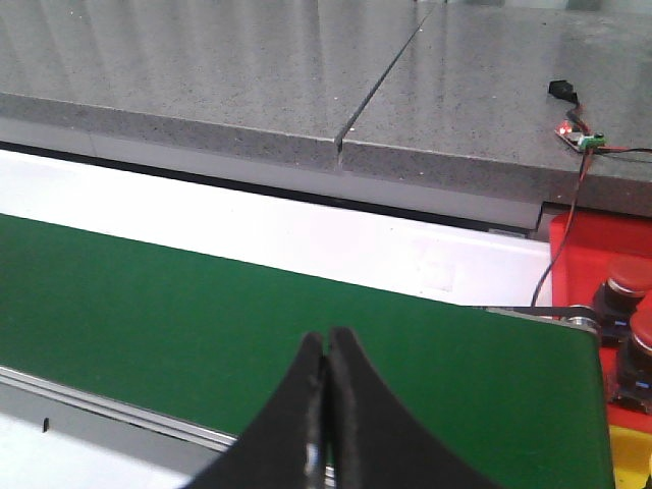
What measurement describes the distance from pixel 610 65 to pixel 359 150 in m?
0.426

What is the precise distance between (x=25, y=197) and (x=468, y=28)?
2.420 feet

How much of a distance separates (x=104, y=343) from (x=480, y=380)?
26.4cm

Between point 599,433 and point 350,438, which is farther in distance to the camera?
point 599,433

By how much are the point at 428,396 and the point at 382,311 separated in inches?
3.01

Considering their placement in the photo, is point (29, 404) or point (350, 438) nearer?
point (350, 438)

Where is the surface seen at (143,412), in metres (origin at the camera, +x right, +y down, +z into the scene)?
(-0.114, 0.114, 0.322)

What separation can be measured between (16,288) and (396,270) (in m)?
0.347

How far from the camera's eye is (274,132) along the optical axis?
570 millimetres

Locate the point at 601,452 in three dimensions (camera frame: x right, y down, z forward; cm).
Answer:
(15.9, 12.6, 28.9)

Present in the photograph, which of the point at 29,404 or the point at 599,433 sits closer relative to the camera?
the point at 599,433

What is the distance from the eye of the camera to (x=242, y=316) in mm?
381

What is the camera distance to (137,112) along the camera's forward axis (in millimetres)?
622

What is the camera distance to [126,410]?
32.6cm

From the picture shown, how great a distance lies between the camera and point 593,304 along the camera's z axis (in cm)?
43.4

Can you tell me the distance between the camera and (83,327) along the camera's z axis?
379 mm

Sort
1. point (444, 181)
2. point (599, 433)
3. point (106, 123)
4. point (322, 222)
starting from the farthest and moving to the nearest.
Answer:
1. point (106, 123)
2. point (322, 222)
3. point (444, 181)
4. point (599, 433)

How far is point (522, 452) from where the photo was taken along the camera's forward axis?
290mm

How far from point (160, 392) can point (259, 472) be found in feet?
0.965

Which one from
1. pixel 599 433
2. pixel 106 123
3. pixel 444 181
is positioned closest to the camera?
pixel 599 433

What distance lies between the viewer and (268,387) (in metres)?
0.330

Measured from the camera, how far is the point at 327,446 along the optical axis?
3.38 inches

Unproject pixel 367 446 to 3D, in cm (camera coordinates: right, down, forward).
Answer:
(0.6, 2.9, 6.9)
